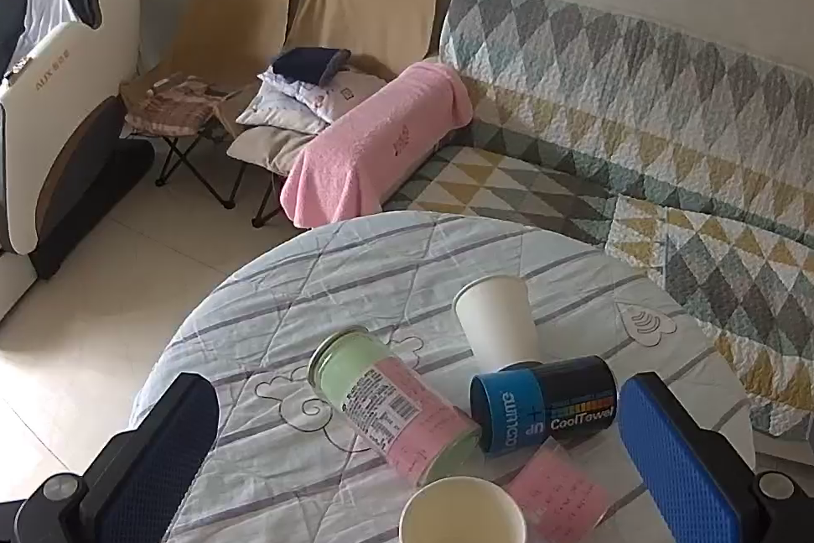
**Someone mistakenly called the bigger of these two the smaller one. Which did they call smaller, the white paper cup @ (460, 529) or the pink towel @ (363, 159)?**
the pink towel

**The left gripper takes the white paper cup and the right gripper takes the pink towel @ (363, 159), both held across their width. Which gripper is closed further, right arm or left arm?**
left arm

